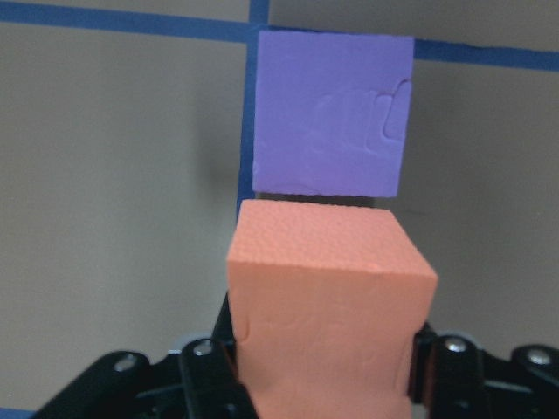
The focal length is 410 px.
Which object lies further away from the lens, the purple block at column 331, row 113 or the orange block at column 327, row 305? The purple block.
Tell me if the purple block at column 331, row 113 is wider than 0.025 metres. Yep.
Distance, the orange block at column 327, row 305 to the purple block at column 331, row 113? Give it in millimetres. 75 millimetres.
